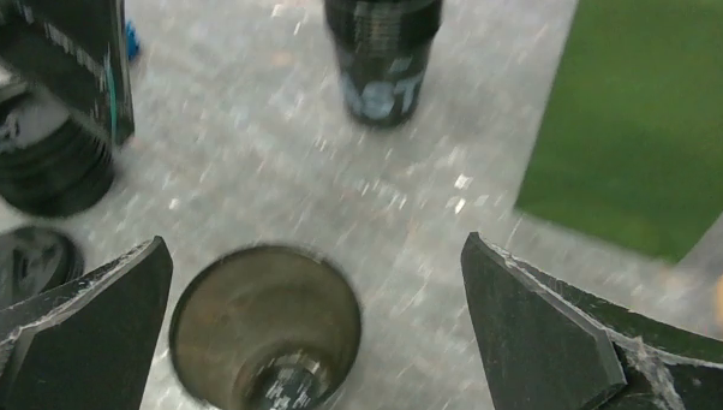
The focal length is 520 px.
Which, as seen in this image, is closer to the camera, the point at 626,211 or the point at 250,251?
the point at 250,251

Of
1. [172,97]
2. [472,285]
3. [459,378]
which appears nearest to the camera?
[472,285]

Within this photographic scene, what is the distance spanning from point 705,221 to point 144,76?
480mm

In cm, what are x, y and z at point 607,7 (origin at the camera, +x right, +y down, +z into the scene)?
(11.9, -9.6, 25.8)

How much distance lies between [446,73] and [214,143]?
227 millimetres

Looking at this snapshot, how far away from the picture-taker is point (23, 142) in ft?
1.132

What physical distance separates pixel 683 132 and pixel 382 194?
0.645ft

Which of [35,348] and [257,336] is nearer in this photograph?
[35,348]

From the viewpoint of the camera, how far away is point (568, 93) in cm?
30.1

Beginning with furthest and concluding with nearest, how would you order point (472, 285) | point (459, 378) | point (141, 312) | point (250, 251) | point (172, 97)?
1. point (172, 97)
2. point (459, 378)
3. point (250, 251)
4. point (472, 285)
5. point (141, 312)

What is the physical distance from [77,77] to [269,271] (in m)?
0.128

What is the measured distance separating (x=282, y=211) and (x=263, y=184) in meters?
0.032

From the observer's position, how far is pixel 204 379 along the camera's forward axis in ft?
0.803

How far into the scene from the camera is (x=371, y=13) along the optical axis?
0.346 m

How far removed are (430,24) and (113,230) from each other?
28.0cm

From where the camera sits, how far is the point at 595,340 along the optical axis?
0.082m

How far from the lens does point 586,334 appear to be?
0.279 ft

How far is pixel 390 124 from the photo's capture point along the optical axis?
1.444ft

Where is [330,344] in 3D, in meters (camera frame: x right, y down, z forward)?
(-0.018, 0.079, 0.295)

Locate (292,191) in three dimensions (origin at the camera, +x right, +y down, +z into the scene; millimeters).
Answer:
(-55, -11, 406)

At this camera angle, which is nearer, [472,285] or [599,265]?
[472,285]

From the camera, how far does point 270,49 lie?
1.741 feet

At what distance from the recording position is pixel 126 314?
113mm
